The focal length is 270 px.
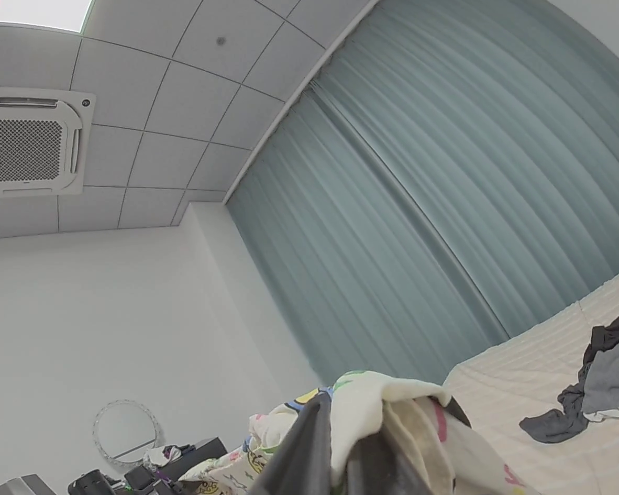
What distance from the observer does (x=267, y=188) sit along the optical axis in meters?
2.682

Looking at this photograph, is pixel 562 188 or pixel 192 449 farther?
pixel 192 449

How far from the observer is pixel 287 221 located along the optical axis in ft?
8.289

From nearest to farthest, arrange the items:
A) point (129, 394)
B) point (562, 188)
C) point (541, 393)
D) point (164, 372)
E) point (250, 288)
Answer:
point (541, 393), point (562, 188), point (129, 394), point (164, 372), point (250, 288)

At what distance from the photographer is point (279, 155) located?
254.9 centimetres

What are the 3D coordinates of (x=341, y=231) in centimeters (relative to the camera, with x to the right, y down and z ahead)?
(25.7, -12.5, 215.1)

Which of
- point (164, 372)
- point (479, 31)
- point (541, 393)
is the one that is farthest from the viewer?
point (164, 372)

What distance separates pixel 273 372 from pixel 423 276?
1.489 meters

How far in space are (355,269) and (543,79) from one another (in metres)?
1.853

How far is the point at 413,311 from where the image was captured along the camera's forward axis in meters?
1.809

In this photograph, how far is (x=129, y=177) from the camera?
214.4cm

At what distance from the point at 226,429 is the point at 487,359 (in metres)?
2.091

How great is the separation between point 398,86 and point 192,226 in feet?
7.860

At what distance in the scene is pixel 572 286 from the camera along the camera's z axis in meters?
1.139

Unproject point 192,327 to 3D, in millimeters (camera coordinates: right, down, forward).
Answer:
(-1120, 755, 2433)

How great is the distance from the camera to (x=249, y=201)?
2.878m

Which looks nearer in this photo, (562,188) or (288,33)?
(562,188)

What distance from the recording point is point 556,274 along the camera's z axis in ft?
3.938

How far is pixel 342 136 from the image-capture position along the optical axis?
6.835 feet

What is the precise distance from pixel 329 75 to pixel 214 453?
119.55 inches

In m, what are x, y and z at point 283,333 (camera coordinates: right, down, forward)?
(-0.254, 0.821, 2.530)

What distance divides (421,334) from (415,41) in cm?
214.8

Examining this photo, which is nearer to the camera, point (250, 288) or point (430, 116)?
point (430, 116)
